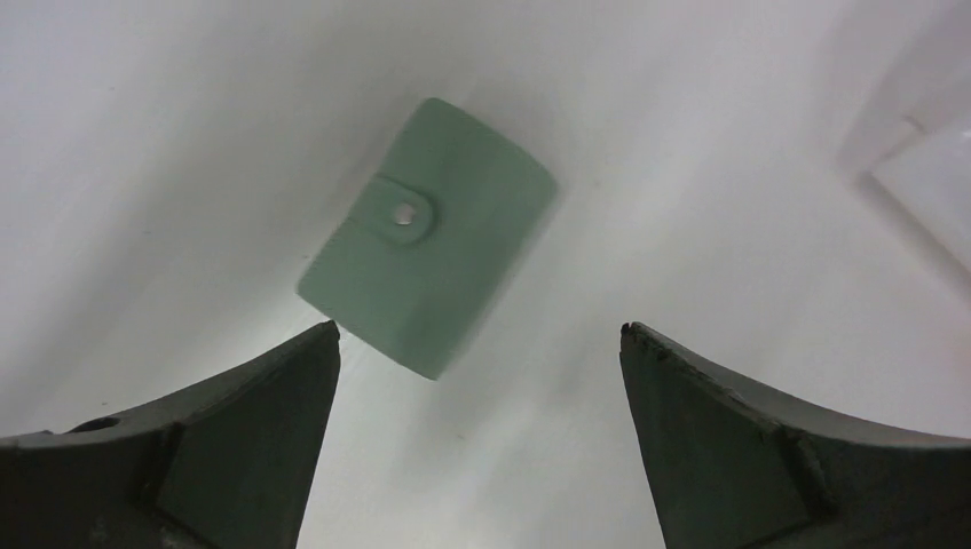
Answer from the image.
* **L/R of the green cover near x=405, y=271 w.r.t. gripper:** Left
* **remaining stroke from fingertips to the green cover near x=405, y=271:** 5cm
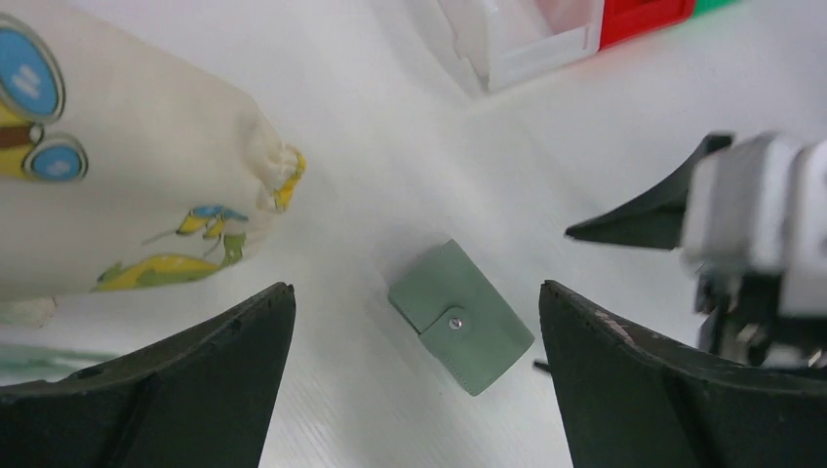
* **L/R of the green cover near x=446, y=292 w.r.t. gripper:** Right
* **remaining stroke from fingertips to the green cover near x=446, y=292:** 9cm
